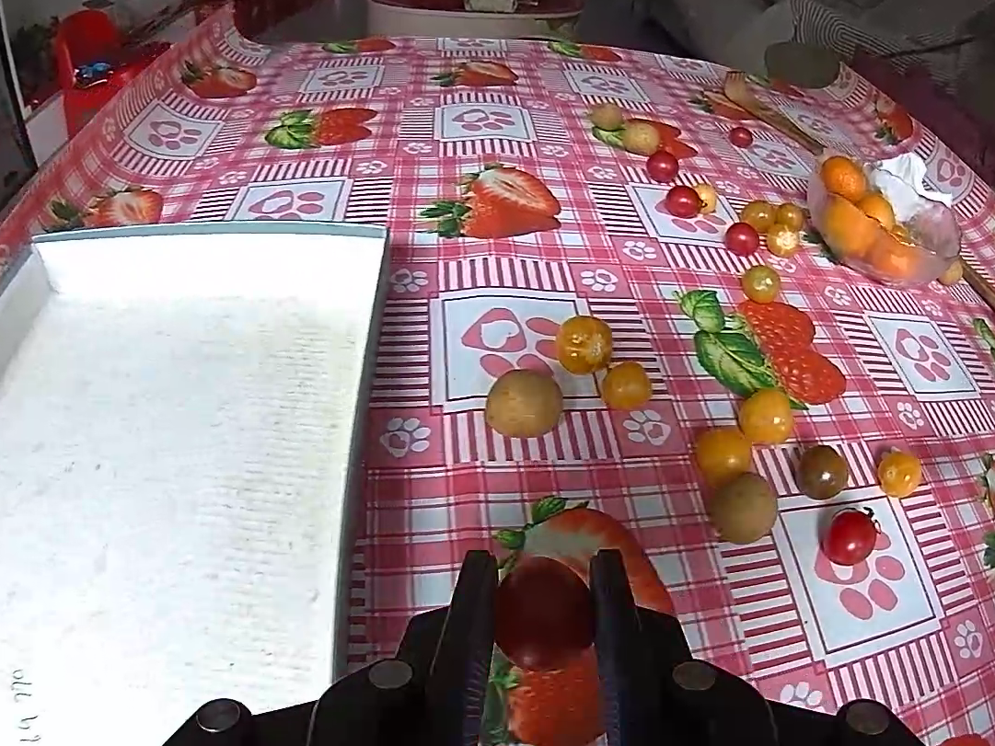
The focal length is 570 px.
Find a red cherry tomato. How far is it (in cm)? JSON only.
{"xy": [852, 529], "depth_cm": 19.1}
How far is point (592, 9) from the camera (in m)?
2.829
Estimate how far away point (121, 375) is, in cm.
20.0
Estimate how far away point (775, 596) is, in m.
0.191
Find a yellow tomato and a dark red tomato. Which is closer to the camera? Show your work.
Yellow tomato: pixel (724, 453), depth: about 20.8 cm
Dark red tomato: pixel (546, 607), depth: about 10.7 cm
Depths: 10.7 < 20.8
Answer: dark red tomato
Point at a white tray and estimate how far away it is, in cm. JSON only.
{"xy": [111, 537], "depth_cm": 15.7}
